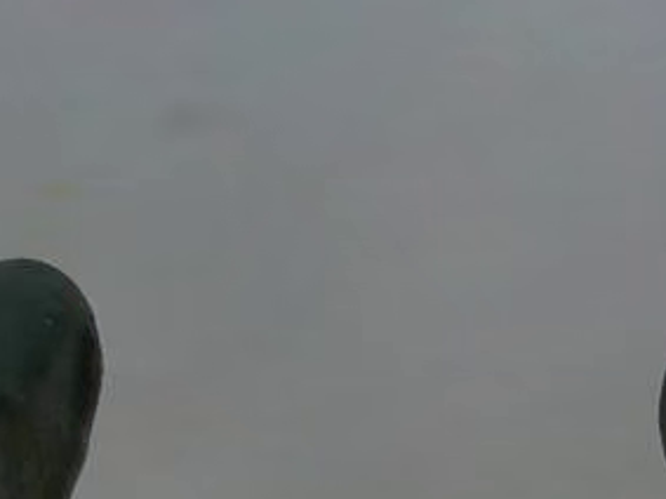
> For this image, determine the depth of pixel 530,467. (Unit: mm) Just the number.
895
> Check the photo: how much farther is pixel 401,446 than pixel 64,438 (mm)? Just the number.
739
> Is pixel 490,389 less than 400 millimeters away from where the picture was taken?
no
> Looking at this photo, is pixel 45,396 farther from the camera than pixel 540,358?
no
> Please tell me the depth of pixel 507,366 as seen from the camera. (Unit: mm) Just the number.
832
